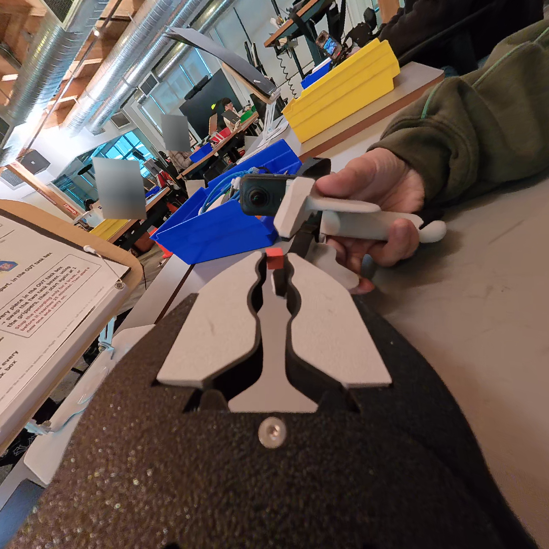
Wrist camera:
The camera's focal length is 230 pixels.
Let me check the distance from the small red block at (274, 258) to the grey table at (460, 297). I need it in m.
Roughly 0.149 metres.
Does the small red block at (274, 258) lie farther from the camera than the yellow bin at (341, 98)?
No
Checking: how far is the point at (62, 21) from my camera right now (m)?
Close to 2.657 metres.
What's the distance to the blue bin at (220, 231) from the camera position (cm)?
I'd say 40.3 centimetres.
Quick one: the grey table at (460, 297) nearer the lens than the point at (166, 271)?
Yes
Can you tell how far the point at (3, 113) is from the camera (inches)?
The depth is 142.6 inches.
